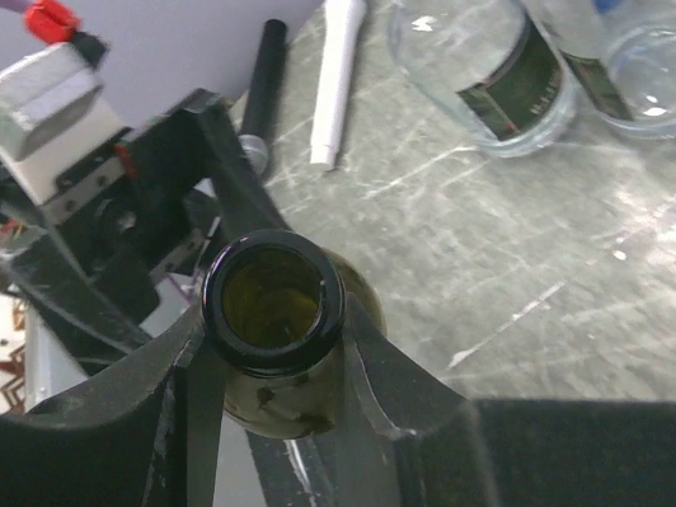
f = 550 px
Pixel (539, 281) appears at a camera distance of forty-three centimetres.
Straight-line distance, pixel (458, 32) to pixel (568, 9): seven centimetres.
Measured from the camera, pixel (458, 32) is thirty-seven centimetres away.
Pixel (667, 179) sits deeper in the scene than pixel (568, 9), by seven centimetres.
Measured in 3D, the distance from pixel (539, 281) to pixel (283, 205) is thirty-two centimetres.
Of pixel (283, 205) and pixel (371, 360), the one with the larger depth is pixel (283, 205).
